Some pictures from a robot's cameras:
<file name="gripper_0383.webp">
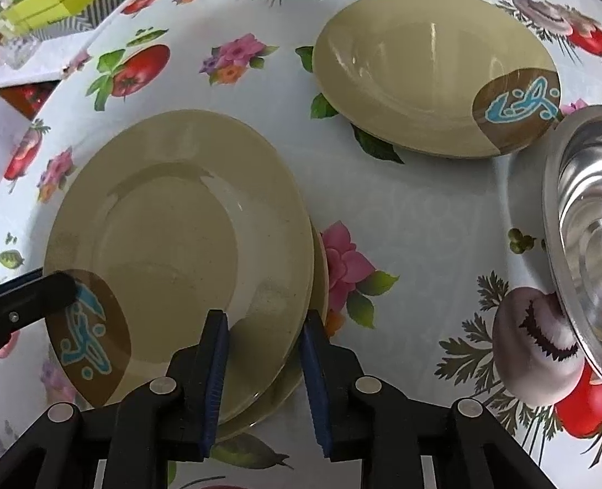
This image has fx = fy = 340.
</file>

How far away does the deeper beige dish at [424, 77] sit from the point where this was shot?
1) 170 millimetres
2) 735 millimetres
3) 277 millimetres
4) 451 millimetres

1

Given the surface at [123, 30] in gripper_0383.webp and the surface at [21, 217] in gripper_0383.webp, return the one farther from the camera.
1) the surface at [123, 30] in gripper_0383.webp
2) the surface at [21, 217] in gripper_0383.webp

1

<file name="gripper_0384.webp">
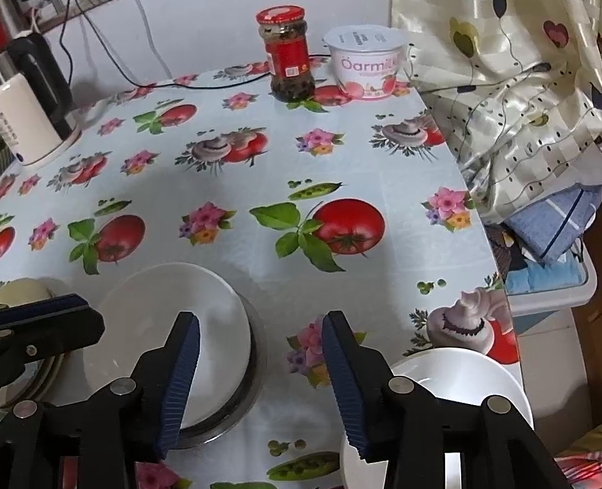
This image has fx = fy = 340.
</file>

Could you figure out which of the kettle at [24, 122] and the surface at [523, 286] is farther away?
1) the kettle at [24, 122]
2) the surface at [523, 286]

2

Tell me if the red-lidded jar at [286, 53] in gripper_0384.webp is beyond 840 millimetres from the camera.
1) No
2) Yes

1

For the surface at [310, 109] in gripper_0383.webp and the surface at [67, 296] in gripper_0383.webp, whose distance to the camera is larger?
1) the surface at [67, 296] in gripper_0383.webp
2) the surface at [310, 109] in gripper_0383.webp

2

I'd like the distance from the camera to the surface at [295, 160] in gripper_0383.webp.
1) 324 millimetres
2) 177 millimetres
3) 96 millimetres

2

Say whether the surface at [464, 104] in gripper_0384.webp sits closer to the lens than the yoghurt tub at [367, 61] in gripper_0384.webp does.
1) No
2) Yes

1

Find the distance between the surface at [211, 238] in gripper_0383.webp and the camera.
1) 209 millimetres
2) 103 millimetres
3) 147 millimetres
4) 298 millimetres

3

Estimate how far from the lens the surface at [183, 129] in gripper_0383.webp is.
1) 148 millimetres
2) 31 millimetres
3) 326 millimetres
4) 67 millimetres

1

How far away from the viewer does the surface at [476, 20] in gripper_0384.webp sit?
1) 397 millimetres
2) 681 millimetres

1

